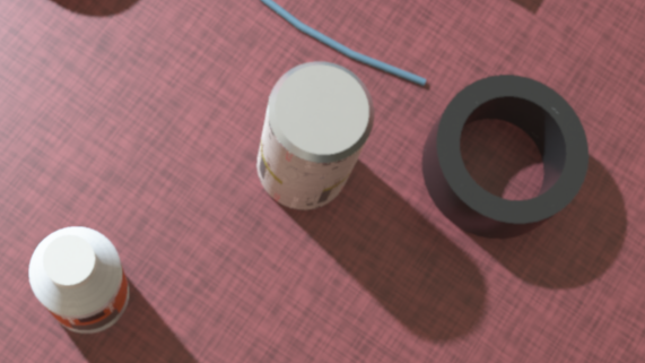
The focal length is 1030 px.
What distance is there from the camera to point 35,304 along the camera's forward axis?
0.696 m

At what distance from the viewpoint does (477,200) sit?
2.309 ft

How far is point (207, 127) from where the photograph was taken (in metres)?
0.746

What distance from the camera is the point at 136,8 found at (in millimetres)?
765

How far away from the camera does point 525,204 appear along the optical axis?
707mm

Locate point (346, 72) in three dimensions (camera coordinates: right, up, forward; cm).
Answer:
(1.5, 6.7, 63.8)

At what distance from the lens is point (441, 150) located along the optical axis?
27.98 inches

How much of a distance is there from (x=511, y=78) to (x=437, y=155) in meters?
0.080

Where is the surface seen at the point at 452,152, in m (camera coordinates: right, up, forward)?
(0.090, 0.020, 0.712)

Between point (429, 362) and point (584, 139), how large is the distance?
0.624 feet

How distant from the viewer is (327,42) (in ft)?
2.527

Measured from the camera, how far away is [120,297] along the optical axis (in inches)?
25.87
